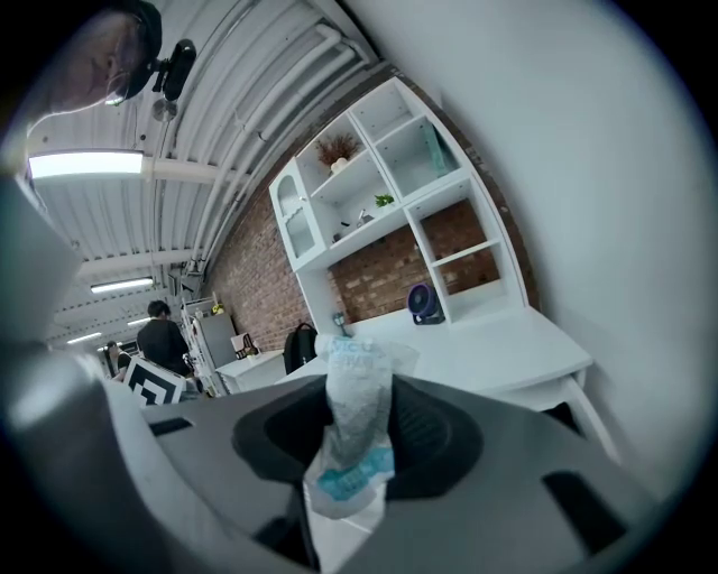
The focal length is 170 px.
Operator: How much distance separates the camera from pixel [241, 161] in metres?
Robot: 1.26 metres
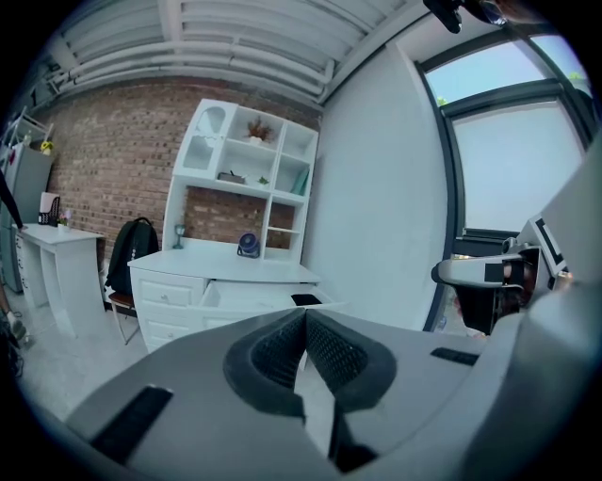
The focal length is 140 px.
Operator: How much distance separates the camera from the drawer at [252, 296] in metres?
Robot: 0.70 metres
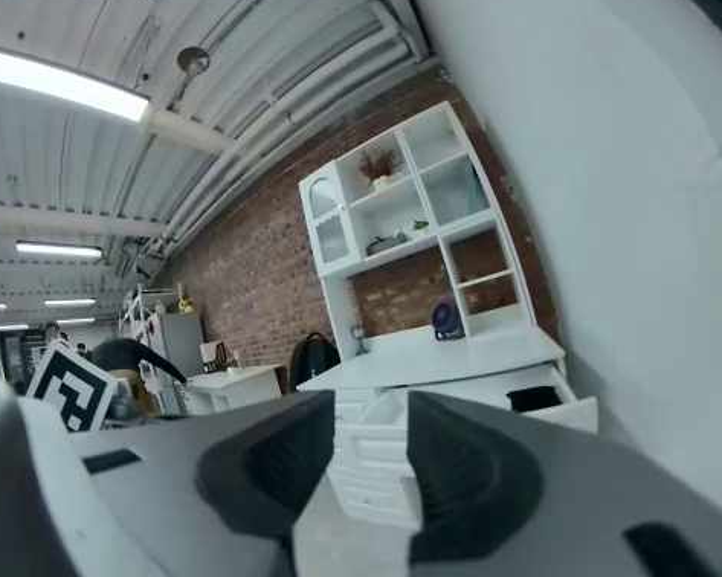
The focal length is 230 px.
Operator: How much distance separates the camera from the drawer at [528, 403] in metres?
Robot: 0.50 metres
